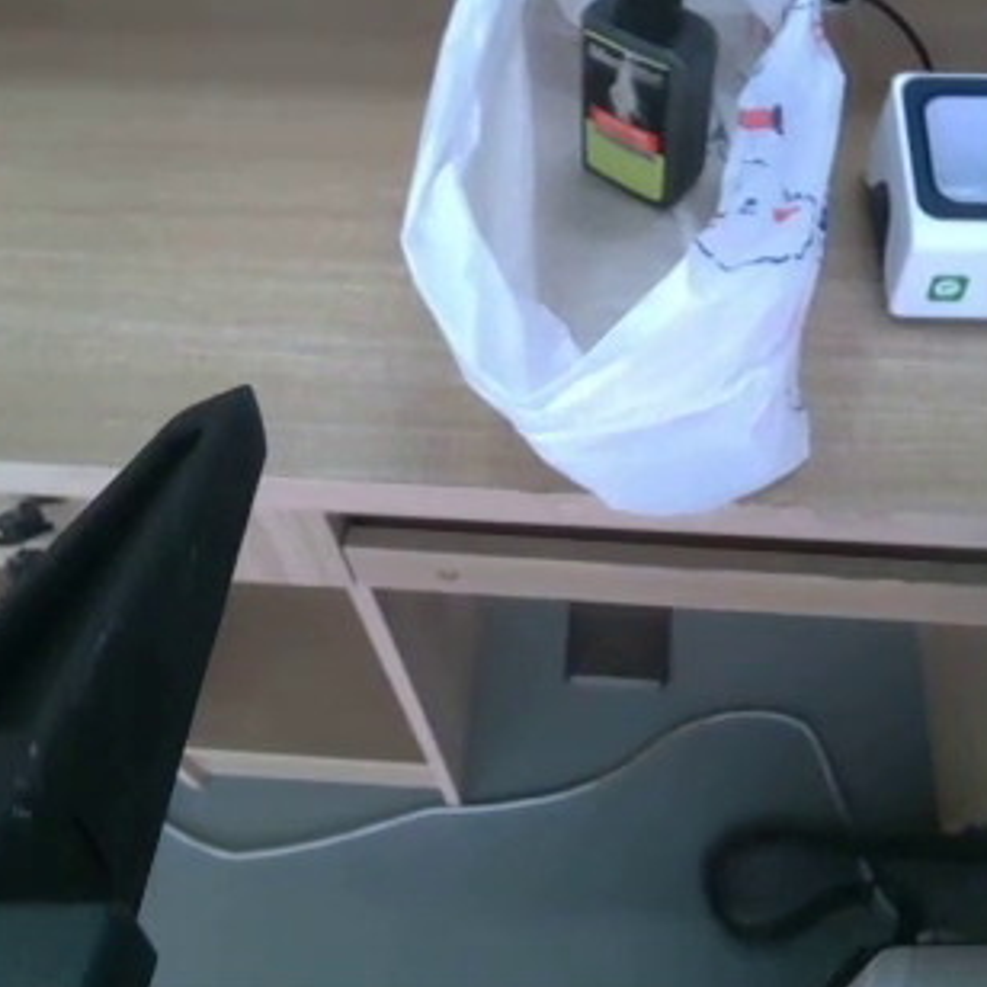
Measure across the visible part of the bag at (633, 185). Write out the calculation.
Physical size: about 17.9 cm
Edges: (414, 163), (828, 205)
Apparent size = sqrt((828 - 414)^2 + (205 - 163)^2) = 416 px
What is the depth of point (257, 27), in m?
0.663
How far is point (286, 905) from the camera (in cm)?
105.5
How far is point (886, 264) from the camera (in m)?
0.532
